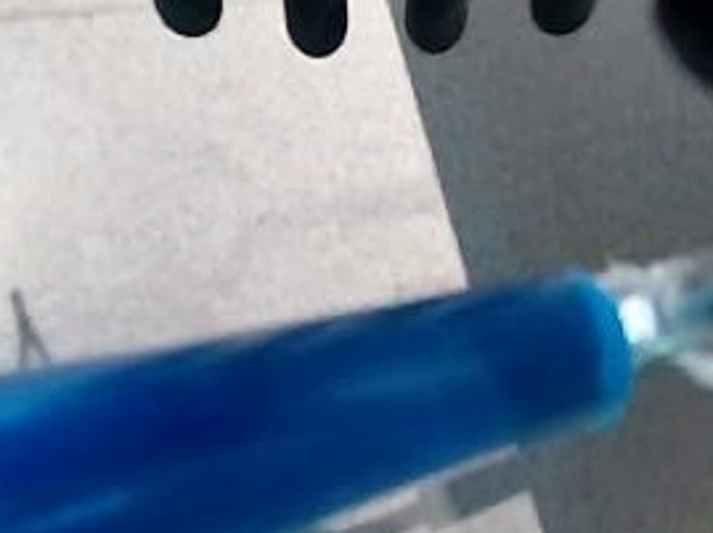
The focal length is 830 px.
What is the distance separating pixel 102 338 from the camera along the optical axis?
1.340ft

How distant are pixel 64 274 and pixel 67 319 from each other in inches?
0.86

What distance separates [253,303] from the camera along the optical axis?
44.4 centimetres

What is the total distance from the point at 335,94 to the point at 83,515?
1.100 ft

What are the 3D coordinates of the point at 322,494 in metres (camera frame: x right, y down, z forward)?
(-0.010, 0.065, 0.235)

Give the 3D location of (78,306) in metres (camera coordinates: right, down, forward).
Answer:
(-0.134, 0.019, 0.407)

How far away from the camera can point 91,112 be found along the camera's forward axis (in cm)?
43.1

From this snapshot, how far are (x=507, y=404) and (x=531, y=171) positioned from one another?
0.307 meters

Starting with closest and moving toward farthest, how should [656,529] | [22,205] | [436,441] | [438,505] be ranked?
[436,441] → [22,205] → [438,505] → [656,529]

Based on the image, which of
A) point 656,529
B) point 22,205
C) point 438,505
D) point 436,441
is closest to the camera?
point 436,441

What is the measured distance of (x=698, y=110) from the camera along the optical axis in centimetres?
61.5

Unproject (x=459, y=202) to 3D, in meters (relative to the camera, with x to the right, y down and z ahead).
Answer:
(0.064, -0.040, 0.513)

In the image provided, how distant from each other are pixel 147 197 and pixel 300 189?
84 mm

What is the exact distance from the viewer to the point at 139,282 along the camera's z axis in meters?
0.421

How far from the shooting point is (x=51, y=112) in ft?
1.389

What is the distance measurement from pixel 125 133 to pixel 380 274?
0.510 feet

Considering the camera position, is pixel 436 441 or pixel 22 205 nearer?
pixel 436 441

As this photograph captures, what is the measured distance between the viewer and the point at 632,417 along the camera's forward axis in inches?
20.82

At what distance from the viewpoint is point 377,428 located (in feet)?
0.788

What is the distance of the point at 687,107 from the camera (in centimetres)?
61.2

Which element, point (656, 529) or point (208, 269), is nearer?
point (208, 269)

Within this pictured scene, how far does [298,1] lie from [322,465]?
0.124 metres

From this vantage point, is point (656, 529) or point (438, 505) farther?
point (656, 529)
